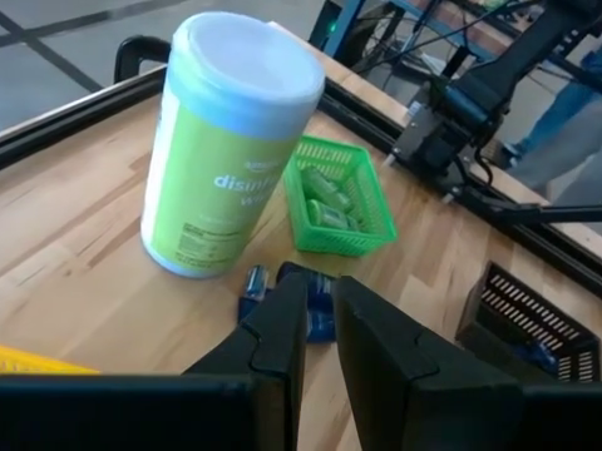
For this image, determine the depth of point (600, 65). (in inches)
approx. 63.4 in
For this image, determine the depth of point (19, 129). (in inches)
approx. 16.1 in
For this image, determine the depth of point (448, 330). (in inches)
approx. 19.2 in
